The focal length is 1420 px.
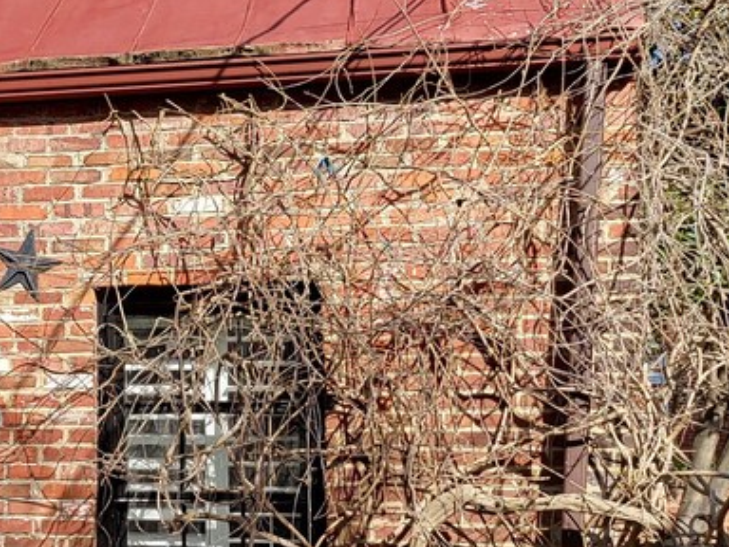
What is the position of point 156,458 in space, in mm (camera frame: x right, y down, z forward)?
(-913, 819, 6227)

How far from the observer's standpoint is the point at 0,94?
6221 millimetres

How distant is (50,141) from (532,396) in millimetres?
2361

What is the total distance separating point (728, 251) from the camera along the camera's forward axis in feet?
19.8

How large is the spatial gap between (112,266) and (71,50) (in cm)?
106

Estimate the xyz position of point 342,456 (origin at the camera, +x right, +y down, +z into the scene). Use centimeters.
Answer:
(-10, 76, 603)

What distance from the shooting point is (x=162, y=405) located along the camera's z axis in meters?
6.21

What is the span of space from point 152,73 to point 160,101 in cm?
16

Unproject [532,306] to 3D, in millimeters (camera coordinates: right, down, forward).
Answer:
(664, 137, 6087)

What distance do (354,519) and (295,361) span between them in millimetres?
725

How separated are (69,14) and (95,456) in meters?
2.19

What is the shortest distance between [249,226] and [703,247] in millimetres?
1784

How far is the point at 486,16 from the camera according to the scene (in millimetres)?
6367

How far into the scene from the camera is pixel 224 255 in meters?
6.11

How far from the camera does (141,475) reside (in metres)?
6.13

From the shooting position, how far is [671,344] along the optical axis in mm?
6064

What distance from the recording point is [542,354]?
6.07 m

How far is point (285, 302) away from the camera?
5.91 m
